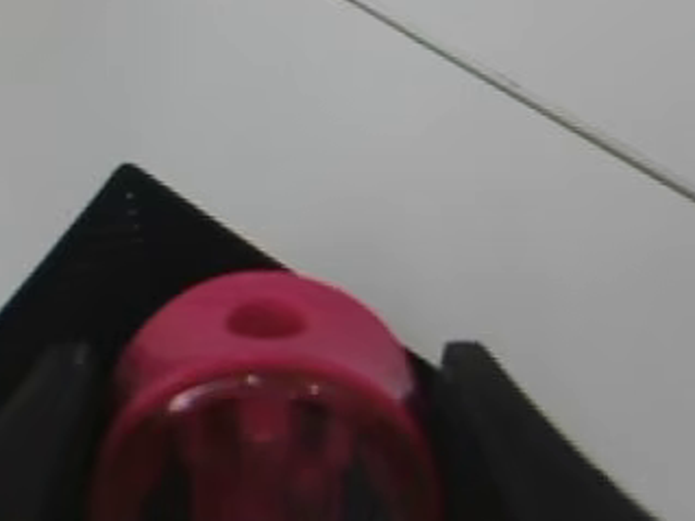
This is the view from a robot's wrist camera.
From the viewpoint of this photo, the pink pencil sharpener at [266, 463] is 4 in away.
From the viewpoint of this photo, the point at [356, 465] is 4 in away.
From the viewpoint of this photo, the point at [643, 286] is 10 in away.
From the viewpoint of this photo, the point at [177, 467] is 4 in away.
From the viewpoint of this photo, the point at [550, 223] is 10 in away.
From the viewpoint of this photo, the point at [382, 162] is 10 in away.
